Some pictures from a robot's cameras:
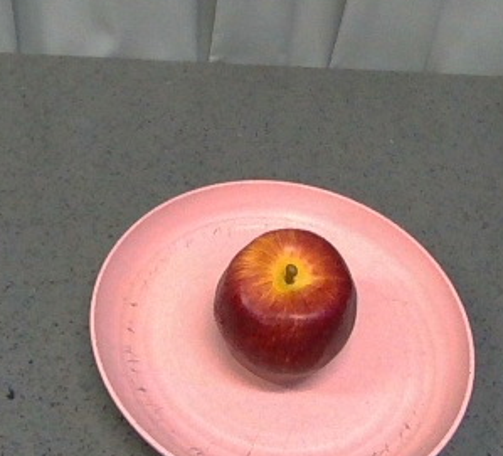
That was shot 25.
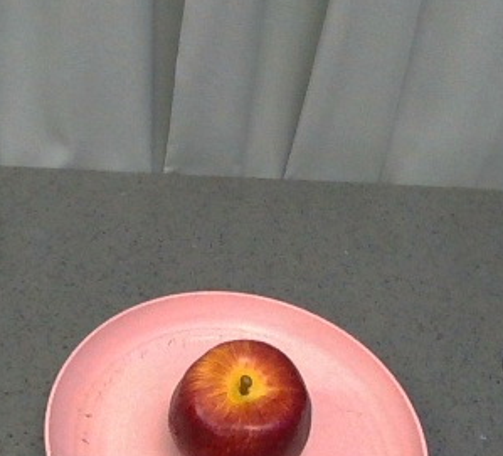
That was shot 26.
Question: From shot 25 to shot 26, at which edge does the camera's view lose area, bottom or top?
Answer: bottom

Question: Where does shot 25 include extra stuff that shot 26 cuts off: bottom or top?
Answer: bottom

